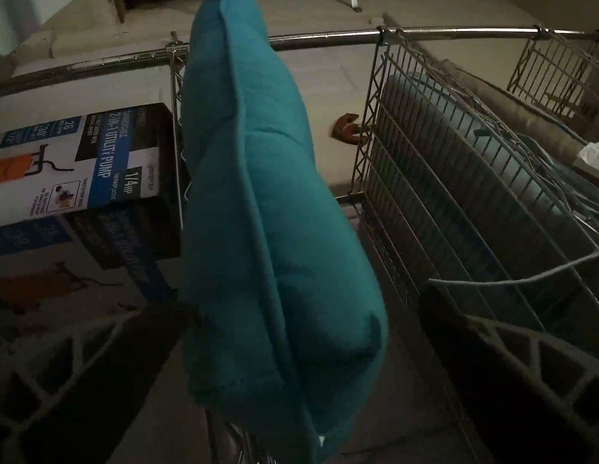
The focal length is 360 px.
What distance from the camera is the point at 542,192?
0.366m

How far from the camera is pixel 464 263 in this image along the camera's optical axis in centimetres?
54.5

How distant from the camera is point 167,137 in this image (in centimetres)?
44.0

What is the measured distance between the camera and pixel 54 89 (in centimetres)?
140.9

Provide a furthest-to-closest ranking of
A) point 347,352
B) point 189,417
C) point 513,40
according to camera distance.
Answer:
1. point 513,40
2. point 189,417
3. point 347,352

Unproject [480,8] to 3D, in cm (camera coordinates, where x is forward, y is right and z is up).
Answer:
(204.9, 118.4, 145.7)

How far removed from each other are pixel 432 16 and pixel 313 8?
703mm

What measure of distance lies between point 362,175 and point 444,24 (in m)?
1.561

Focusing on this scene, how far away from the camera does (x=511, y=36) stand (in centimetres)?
63.7

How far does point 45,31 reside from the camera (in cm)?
156.1

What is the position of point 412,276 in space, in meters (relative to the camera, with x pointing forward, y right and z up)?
(0.726, 0.235, -0.094)

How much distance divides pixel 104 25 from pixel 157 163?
182.2cm

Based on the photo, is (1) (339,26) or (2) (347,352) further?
(1) (339,26)

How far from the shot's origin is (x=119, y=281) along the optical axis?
1.538ft

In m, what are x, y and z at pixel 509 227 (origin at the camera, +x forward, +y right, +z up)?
(0.432, 0.270, 0.005)

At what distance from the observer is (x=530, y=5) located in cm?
203.8

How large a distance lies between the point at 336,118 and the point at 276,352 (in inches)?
47.78

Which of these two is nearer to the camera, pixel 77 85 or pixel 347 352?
pixel 347 352

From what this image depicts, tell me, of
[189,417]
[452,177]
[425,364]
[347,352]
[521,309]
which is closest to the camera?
[347,352]

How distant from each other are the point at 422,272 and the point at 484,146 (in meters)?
0.307

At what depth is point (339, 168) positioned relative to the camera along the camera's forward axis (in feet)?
3.616

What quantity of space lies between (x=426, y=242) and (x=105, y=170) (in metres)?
0.532

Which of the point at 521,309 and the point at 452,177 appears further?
the point at 452,177
